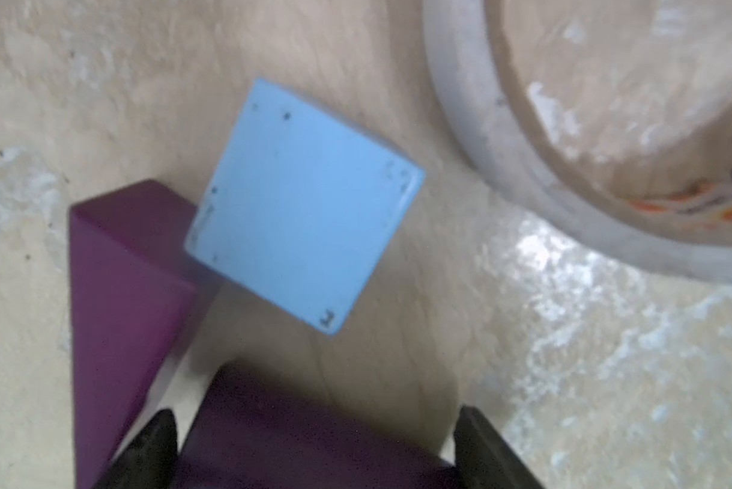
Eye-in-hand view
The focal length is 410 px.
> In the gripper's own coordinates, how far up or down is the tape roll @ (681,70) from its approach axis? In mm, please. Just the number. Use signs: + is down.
-75
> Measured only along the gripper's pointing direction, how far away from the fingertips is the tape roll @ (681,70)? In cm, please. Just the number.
2.0
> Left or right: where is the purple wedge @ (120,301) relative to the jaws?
left
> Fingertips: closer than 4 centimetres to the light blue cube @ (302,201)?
no
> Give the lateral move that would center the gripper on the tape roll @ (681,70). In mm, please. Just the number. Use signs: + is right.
71
